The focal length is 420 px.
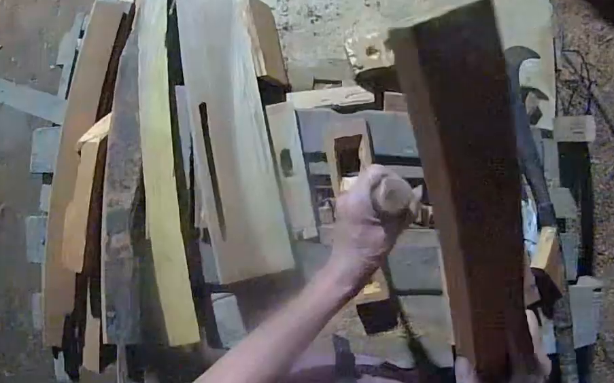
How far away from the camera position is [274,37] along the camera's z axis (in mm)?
663

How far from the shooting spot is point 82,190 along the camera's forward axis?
52.3cm

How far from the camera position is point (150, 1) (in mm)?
572

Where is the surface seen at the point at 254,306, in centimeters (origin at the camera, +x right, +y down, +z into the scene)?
(-7.9, 17.1, 60.4)

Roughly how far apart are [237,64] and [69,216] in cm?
32.1

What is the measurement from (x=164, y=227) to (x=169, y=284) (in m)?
0.08

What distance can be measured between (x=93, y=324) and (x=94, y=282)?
67 mm

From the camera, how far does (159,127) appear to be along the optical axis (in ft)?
1.83

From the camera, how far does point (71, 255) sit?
0.52m

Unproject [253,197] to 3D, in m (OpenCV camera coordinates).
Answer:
(-0.069, 0.008, 0.544)

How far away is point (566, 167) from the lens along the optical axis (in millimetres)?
1302

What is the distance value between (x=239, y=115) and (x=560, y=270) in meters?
0.54

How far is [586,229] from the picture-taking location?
4.182ft

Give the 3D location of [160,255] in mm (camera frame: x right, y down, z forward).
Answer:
(-198, 85, 538)

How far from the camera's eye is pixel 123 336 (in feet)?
1.81

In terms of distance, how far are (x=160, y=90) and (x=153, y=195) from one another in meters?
0.15

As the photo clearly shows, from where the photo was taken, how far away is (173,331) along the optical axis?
20.66 inches
